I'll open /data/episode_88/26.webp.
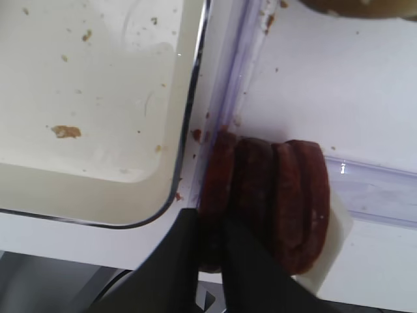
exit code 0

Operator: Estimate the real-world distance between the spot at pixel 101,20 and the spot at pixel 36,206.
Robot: Looks like 3.7 in.
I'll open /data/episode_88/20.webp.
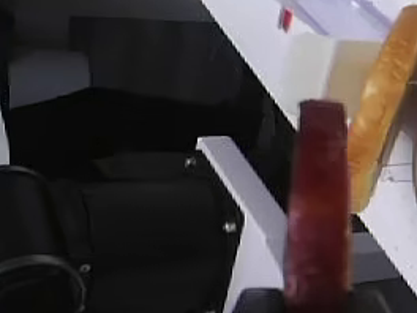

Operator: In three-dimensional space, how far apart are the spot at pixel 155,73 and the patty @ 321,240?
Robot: Estimated: 100.3 in.
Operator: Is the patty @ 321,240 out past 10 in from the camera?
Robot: no
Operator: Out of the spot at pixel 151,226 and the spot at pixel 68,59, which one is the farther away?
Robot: Probably the spot at pixel 68,59.
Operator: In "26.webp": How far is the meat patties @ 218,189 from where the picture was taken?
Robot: It's about 4.4 in away.
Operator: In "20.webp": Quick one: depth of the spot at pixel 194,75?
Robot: It's 91.4 in away.
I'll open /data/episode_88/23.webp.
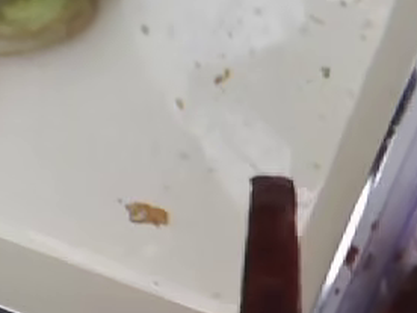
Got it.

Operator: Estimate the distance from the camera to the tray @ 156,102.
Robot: The depth is 8.7 in.
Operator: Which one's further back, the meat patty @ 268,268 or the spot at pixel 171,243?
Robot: The spot at pixel 171,243 sits farther back.
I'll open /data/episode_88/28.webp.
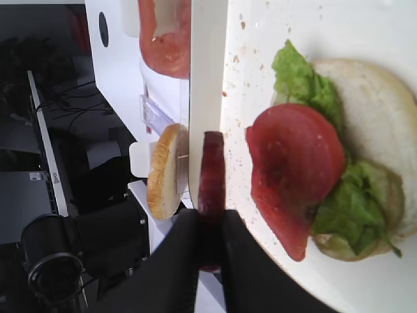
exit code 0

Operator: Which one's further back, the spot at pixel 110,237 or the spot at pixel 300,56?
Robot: I think the spot at pixel 110,237.
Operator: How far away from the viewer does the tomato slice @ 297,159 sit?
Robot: Somewhere near 5.5 in.
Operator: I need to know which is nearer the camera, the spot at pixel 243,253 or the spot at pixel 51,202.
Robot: The spot at pixel 243,253, I think.
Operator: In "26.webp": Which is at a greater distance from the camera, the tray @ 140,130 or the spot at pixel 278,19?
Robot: Looks like the tray @ 140,130.
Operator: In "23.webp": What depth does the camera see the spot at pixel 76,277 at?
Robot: It's 9.3 in away.
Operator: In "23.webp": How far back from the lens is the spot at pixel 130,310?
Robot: The spot at pixel 130,310 sits about 9.1 in away.
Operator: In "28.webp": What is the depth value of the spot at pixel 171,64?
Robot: Close to 10.0 in.
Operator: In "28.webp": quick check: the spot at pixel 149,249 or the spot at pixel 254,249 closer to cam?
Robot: The spot at pixel 254,249 is closer to the camera.
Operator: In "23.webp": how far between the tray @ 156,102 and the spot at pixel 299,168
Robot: Around 1.8 in.
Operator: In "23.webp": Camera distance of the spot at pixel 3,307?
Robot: Close to 8.7 in.
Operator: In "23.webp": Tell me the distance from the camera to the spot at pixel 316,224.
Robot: About 8.7 in.
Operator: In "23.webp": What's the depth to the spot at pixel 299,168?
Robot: It's 8.6 in away.
